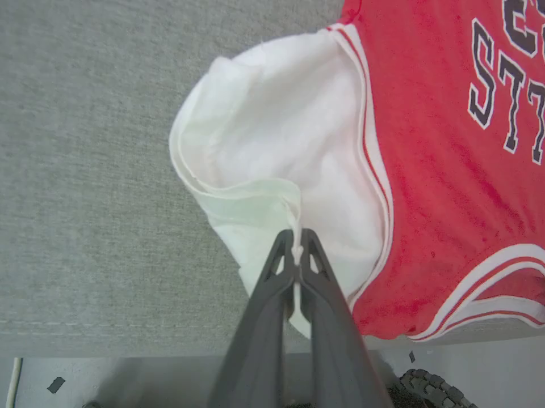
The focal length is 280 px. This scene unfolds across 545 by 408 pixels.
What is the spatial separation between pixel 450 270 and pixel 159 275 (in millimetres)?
172

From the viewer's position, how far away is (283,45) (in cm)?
11.7

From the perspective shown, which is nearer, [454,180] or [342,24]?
[342,24]

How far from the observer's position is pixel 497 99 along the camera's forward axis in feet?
0.58

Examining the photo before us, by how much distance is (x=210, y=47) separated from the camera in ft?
0.42

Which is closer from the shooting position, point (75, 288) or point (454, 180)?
point (75, 288)

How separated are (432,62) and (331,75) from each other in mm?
81

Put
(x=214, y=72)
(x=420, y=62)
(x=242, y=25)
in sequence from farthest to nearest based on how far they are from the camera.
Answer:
1. (x=420, y=62)
2. (x=242, y=25)
3. (x=214, y=72)

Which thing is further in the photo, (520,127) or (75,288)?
(520,127)

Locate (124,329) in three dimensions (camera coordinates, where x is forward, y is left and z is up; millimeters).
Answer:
(131, 67, -57)

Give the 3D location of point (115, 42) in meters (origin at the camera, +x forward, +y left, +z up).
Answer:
(0.119, 0.062, 0.065)

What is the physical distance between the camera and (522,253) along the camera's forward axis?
0.18 meters

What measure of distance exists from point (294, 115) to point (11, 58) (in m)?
0.11

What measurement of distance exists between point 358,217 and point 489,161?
0.392ft

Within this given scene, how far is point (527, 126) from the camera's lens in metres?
0.19

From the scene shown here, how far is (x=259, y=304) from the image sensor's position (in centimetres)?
7.1

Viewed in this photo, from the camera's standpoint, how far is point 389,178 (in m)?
0.15

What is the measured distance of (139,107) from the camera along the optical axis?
0.12 metres

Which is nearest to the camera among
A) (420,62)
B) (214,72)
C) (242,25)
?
(214,72)

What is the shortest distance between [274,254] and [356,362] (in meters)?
0.04

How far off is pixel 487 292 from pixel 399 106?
148 mm

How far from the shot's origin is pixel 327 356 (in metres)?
0.06

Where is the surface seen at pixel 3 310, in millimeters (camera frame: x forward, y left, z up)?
(117, 107, -43)
